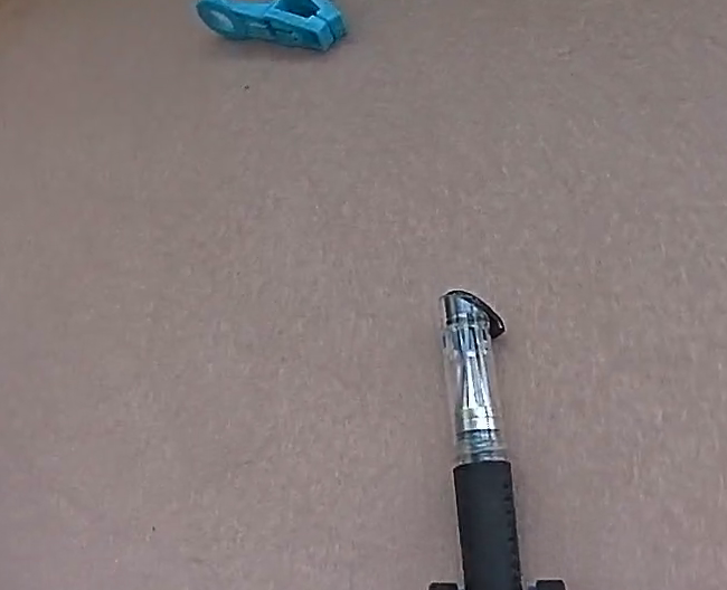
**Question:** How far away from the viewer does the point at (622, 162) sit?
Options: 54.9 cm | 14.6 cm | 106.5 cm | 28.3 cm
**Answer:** 14.6 cm

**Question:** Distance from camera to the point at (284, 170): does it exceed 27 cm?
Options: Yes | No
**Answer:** No

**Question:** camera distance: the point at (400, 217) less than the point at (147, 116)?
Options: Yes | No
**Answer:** Yes

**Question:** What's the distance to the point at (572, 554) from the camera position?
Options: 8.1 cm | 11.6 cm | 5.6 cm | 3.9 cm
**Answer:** 11.6 cm

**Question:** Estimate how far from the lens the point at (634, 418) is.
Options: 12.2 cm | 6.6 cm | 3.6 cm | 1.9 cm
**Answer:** 12.2 cm

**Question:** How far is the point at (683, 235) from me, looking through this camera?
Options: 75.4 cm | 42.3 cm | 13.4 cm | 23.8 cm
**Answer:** 13.4 cm

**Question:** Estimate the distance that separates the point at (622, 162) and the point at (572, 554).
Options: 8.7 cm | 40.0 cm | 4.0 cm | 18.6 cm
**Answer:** 8.7 cm

